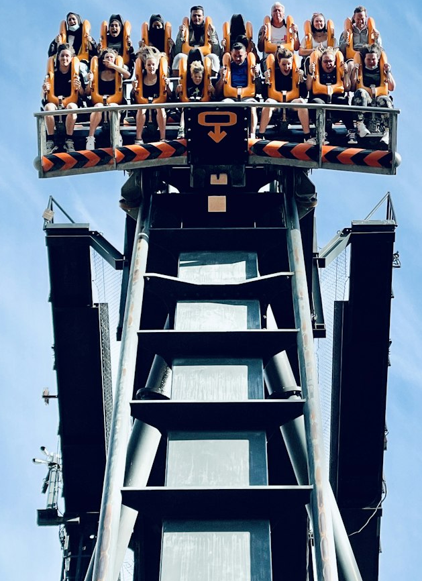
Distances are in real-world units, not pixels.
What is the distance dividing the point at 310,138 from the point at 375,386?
3205 millimetres

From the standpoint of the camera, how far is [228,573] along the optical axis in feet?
34.8

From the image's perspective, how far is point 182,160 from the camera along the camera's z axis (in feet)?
47.9

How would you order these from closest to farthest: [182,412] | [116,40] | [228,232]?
[182,412], [228,232], [116,40]

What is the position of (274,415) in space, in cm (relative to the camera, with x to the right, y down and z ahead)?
(61, 120, 1169)

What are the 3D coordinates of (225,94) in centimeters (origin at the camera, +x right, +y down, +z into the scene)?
(17, -239, 1478)

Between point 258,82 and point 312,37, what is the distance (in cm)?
202

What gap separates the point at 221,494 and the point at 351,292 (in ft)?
14.8

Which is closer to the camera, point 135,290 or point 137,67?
point 135,290

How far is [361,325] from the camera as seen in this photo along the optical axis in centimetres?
1495

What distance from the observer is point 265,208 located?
15027 mm

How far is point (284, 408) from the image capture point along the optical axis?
11590 mm

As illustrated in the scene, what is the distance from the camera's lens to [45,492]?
1680 cm

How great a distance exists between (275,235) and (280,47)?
319 cm

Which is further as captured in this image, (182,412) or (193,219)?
(193,219)

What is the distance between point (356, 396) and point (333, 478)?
50.1 inches

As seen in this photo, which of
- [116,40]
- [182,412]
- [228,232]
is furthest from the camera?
[116,40]

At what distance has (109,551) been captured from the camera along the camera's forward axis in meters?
10.3

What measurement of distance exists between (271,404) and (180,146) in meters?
4.26

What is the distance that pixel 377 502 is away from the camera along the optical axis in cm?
1602

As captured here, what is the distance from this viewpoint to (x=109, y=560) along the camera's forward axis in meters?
10.3

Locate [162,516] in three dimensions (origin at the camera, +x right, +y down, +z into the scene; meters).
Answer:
(-0.45, 2.06, 11.11)

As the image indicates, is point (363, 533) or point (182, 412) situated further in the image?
point (363, 533)
